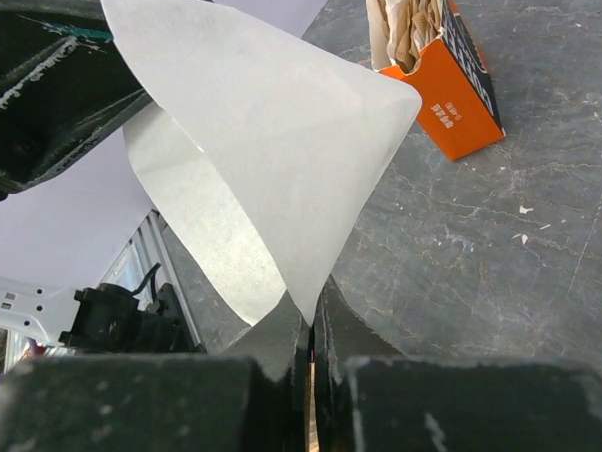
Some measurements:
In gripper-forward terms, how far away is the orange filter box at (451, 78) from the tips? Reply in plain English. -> The forward distance from the fingertips along the gripper's axis to the orange filter box at (451, 78) is 21.0 cm.
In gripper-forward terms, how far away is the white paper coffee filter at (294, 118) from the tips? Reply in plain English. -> The forward distance from the fingertips along the gripper's axis to the white paper coffee filter at (294, 118) is 1.1 cm.
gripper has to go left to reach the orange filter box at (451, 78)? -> No.
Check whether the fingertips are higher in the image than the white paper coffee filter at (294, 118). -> No.
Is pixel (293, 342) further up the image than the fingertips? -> No.
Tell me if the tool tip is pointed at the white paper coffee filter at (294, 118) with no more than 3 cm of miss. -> No.
